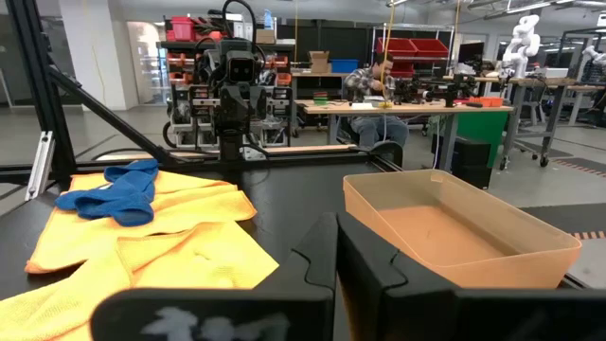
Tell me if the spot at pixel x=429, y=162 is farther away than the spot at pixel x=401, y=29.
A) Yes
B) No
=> B)
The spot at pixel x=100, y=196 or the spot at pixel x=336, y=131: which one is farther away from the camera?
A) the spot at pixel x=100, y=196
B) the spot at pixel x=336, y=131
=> B)
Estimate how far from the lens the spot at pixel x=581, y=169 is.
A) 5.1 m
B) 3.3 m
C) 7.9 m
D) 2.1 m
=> B)
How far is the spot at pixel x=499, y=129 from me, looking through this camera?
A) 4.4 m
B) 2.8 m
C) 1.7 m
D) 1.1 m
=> B)
